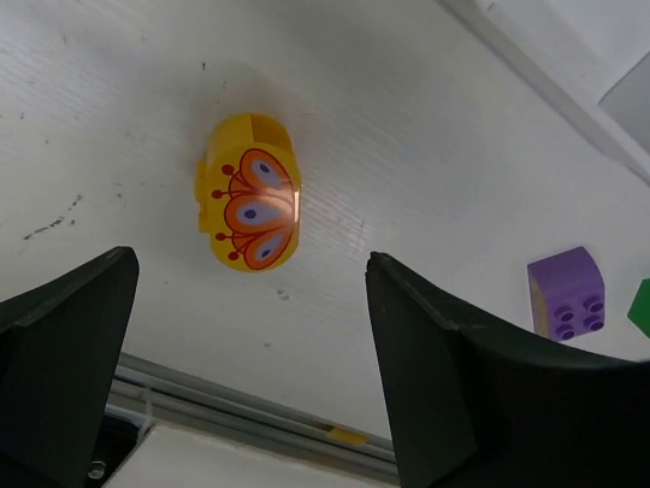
- What is the separation between the fingertips and the green brick at [639, 313] (meters)?
- 0.276 m
